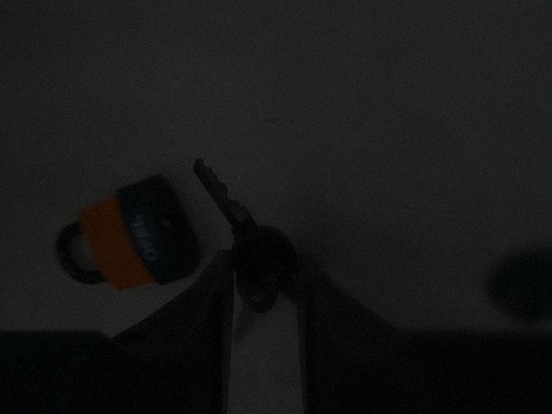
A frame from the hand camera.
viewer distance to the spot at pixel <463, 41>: 14.9 cm
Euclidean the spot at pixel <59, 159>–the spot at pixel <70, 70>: 4.2 cm
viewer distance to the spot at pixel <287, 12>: 15.9 cm
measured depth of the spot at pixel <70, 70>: 18.4 cm
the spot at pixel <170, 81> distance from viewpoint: 17.5 cm
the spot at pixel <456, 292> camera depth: 17.2 cm
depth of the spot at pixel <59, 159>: 19.6 cm
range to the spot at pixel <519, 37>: 14.5 cm
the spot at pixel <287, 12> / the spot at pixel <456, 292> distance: 13.2 cm
